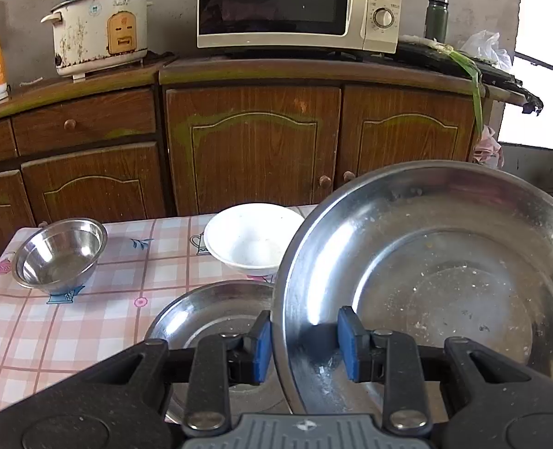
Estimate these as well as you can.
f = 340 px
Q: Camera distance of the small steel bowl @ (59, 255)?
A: 19.0 inches
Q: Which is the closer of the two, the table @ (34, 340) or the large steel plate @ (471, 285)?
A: The large steel plate
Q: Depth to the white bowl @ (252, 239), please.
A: 21.2 inches
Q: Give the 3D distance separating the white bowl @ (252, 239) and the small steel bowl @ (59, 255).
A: 12.9 inches
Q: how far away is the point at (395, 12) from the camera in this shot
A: 26.0 inches
